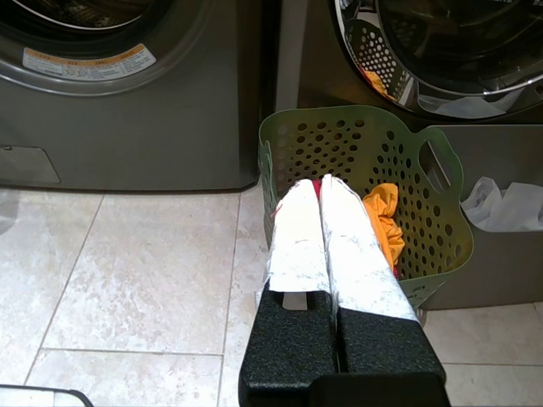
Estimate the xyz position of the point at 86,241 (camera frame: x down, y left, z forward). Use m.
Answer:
(0.085, 0.417, 0.873)

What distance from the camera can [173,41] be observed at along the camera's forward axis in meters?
0.702

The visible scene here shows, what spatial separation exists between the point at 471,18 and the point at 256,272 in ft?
2.082

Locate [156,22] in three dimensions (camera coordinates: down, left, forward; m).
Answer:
(-0.326, 0.206, 0.688)

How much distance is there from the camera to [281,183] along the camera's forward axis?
82.8 cm

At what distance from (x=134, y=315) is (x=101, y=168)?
353 millimetres

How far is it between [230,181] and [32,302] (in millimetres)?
488

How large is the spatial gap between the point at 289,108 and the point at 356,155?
0.175 m

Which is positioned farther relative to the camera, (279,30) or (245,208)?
(245,208)

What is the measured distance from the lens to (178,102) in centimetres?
77.0

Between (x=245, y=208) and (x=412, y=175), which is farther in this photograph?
(x=245, y=208)

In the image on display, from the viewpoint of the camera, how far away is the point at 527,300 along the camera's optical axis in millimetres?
824

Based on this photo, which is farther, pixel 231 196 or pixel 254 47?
pixel 231 196

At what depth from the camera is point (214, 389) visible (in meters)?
0.678

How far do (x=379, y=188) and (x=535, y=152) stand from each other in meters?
0.368

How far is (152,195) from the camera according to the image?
0.972m

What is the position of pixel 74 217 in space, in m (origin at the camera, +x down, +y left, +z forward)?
(0.033, 0.467, 0.917)

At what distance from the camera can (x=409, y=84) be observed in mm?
691

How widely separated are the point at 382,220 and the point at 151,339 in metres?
0.499

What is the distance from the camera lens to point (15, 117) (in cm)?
78.6

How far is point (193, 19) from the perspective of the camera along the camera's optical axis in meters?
0.670
